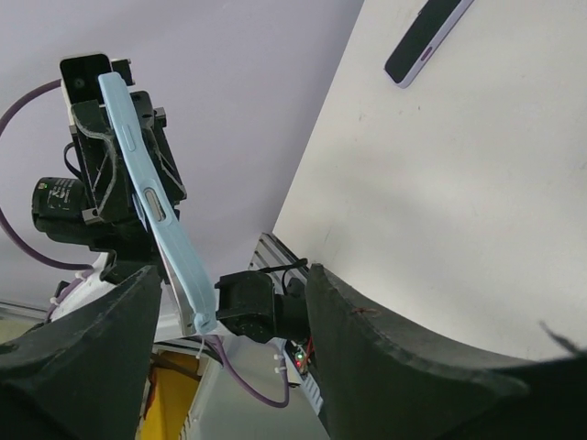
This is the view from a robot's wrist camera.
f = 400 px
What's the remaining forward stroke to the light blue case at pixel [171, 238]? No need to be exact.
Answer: 26 mm.
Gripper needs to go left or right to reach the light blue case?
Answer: Left.
